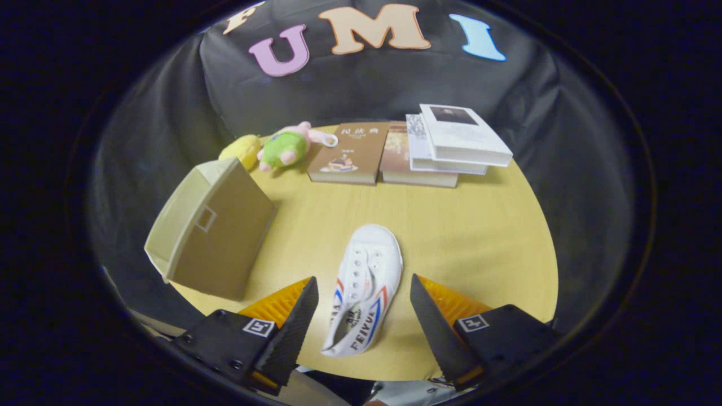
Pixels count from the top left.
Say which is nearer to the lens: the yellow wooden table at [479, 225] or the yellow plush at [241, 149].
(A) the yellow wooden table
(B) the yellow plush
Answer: A
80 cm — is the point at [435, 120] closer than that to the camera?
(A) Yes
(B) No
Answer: A
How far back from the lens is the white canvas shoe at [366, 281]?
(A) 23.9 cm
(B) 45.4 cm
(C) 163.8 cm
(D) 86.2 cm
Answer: A
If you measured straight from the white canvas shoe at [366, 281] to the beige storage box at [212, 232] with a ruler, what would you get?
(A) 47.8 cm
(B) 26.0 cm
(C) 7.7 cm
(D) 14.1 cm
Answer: B
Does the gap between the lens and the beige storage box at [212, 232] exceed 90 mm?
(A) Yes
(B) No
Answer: A
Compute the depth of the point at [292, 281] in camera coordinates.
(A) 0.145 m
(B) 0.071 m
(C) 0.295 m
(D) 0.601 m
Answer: C
